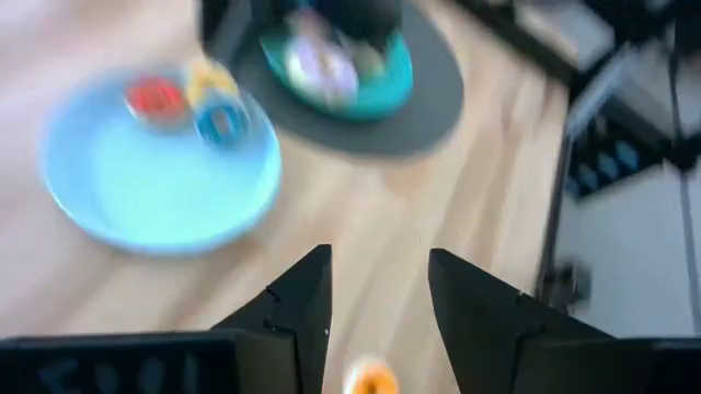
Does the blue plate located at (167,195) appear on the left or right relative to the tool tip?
left
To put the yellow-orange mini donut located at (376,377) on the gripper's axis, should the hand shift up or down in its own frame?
down
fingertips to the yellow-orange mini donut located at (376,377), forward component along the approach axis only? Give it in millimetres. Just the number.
128
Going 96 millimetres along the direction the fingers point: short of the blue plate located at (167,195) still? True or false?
True
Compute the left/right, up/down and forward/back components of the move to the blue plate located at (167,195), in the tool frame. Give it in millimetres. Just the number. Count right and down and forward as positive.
-173, 45, 193
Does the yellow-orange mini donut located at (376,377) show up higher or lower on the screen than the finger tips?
Lower
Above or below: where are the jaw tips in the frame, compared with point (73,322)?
Above
